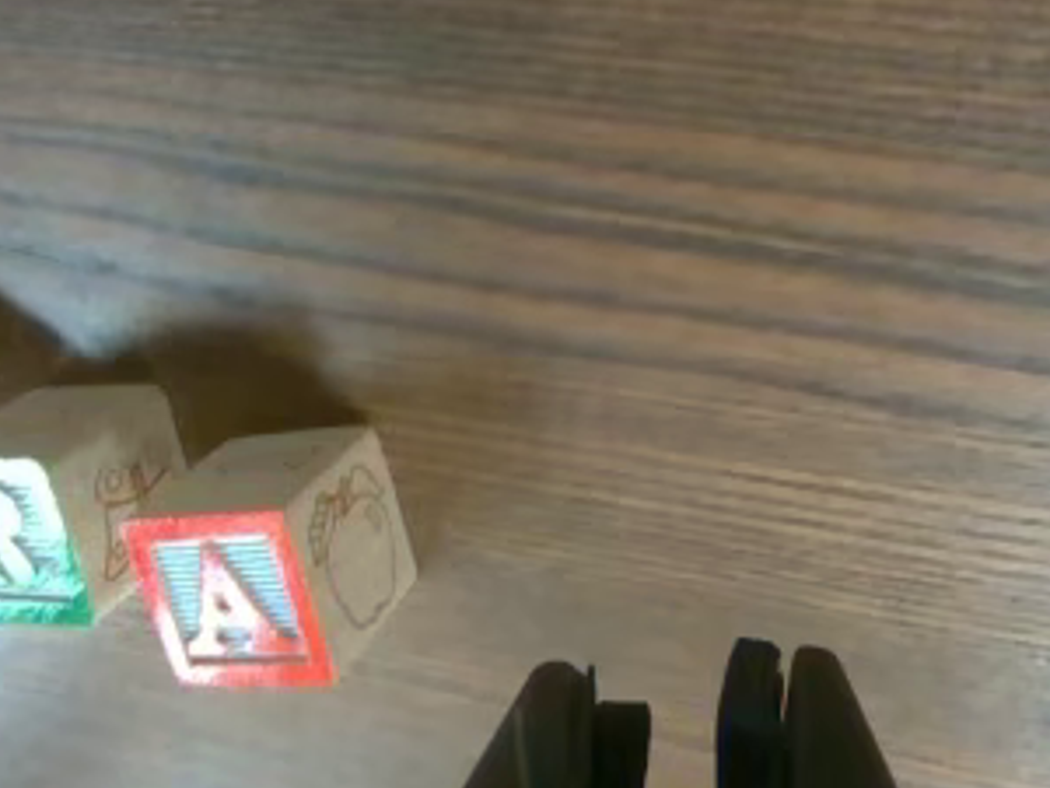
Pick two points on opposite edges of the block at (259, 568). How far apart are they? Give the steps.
Physical size ≈ 4.1 cm
Opposite edges: (147, 603), (405, 524)
Apparent size = √((405 - 147)² + (603 - 524)²) = 270 px
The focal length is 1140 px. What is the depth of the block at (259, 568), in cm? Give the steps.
Distance = focal length × physical size / apparent size = 1140 × 4.1 / 270 = 17.3 cm
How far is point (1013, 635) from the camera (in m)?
0.172
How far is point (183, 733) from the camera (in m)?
0.229
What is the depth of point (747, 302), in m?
0.167
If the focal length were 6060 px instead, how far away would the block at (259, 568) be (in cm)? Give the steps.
Distance = focal length × physical size / apparent size = 6060 × 4.1 / 270 = 92.0 cm
